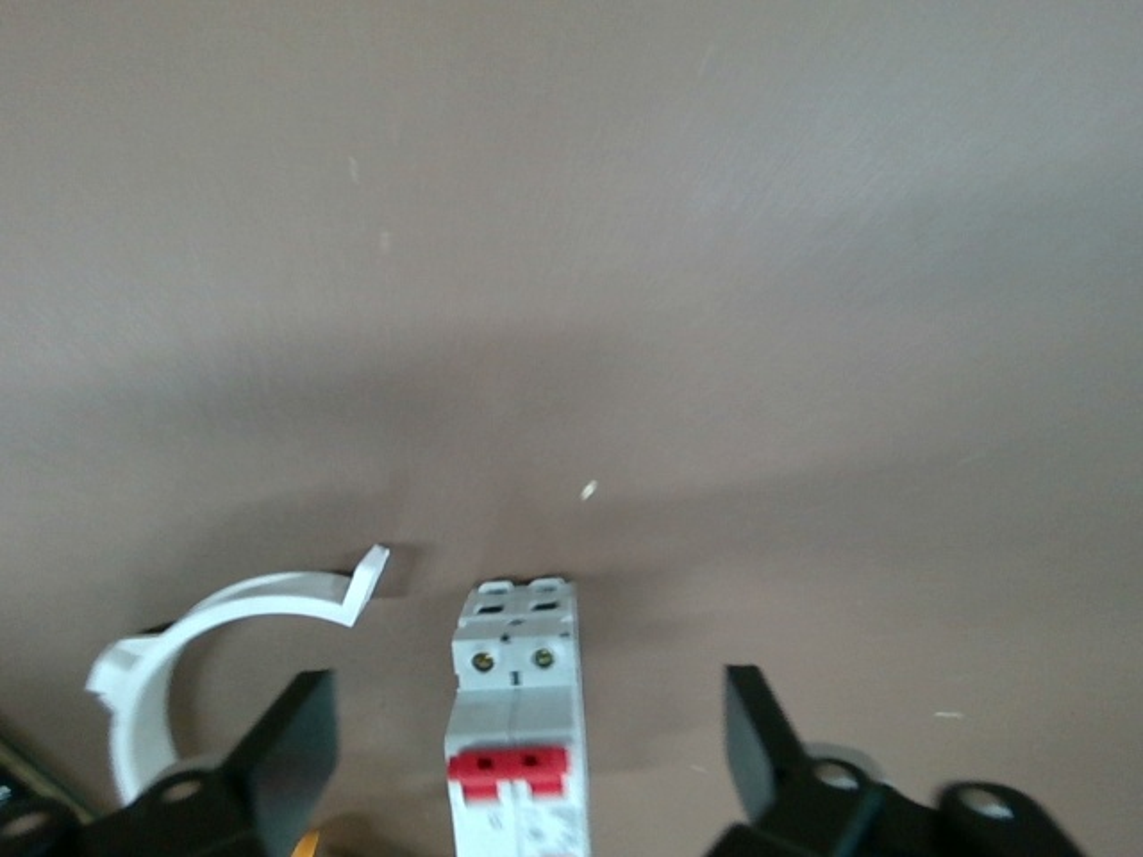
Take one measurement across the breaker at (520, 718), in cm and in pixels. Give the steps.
Actual size ≈ 3.7 cm
Edges: (449, 722), (583, 716)
Size in pixels = √((583 - 449)² + (722 - 716)²) = 134 px
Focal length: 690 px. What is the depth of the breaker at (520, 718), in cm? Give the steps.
Depth = focal length × actual size / size in pixels = 690 × 3.7 / 134 = 19.1 cm
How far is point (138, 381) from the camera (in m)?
0.223
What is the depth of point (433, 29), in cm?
20.3
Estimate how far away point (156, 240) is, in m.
0.215
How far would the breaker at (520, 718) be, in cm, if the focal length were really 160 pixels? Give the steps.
Depth = focal length × actual size / size in pixels = 160 × 3.7 / 134 = 4.4 cm
